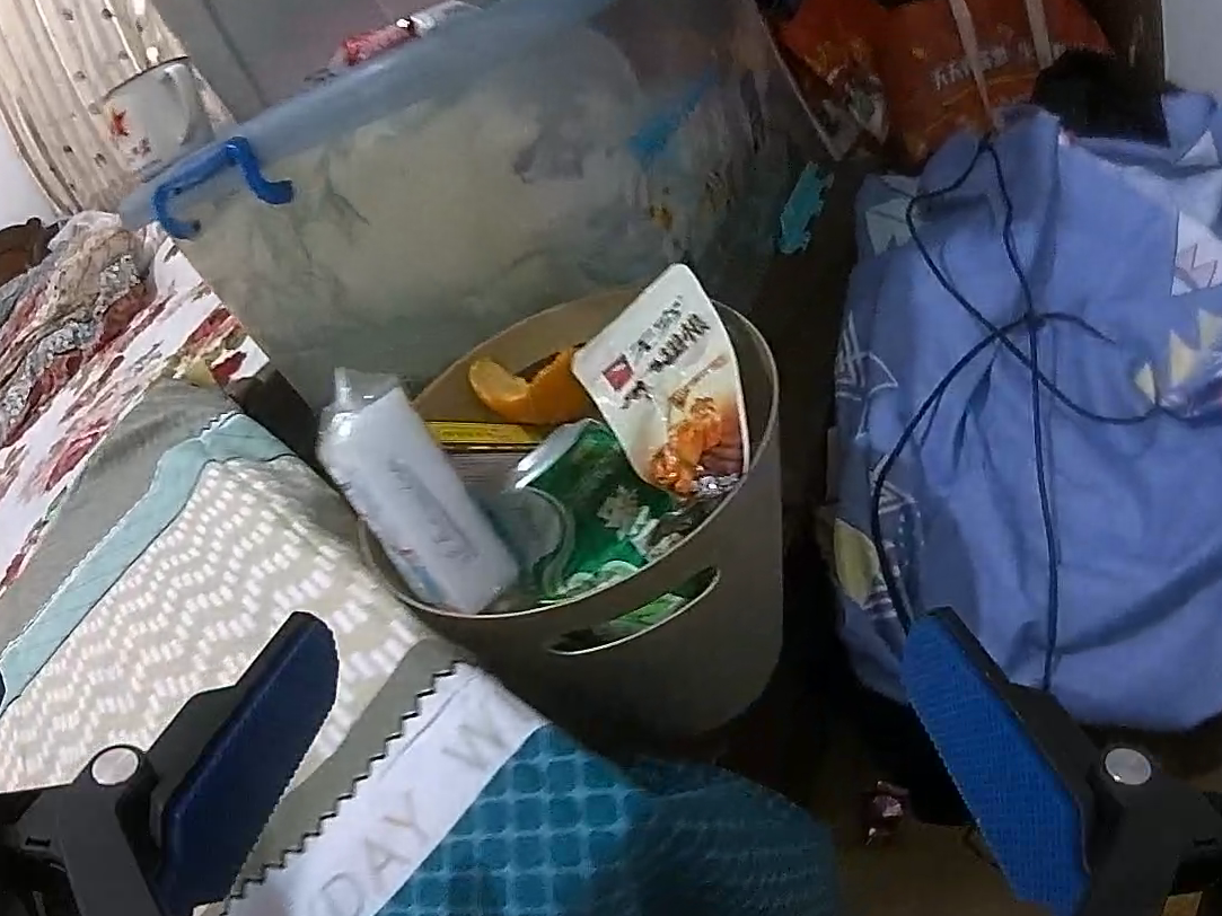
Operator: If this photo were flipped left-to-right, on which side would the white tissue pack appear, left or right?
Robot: Right.
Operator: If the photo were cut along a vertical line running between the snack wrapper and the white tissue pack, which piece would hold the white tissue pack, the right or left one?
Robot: Left.
